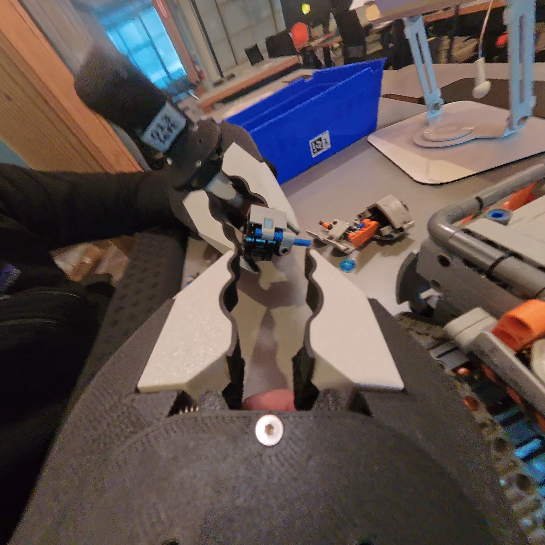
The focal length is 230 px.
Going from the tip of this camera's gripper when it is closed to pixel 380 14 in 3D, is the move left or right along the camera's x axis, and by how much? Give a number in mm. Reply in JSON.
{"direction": "right", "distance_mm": 149}

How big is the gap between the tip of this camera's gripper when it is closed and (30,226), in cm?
38.5

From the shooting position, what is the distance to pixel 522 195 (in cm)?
10.7

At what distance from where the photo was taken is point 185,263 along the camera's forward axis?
0.352 metres

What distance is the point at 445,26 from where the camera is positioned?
1619 millimetres

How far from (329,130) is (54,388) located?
531 millimetres

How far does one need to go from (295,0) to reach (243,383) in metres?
6.822

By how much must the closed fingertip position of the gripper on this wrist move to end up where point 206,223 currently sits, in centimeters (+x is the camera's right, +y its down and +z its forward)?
(-5.7, -2.7, 4.4)

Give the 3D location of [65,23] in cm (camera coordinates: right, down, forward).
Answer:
(-294.0, -355.1, 325.6)

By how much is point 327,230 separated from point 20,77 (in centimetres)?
71.7

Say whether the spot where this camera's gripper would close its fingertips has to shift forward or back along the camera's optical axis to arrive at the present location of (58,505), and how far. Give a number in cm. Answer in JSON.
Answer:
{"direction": "back", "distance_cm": 11.0}

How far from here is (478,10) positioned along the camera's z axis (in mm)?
1379

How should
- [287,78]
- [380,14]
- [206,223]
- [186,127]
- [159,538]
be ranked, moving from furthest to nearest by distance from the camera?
1. [287,78]
2. [380,14]
3. [186,127]
4. [206,223]
5. [159,538]

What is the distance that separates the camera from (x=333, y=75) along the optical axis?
0.477 m

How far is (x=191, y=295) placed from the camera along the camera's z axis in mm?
93

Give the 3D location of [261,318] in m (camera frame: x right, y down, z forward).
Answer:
(-0.012, 0.047, 0.235)

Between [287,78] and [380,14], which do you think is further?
[287,78]

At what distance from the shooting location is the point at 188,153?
0.711ft

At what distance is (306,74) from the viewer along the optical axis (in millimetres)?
1306

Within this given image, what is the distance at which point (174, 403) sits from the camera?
58 millimetres

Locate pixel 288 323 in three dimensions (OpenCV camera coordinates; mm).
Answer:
(15, 49, 220)

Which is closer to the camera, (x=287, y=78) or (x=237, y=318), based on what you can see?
(x=237, y=318)

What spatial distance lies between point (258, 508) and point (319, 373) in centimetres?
3.7

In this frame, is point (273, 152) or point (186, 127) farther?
point (273, 152)

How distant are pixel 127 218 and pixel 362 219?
383 millimetres

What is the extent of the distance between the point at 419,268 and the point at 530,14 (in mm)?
297

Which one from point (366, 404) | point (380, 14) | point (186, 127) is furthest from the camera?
point (380, 14)
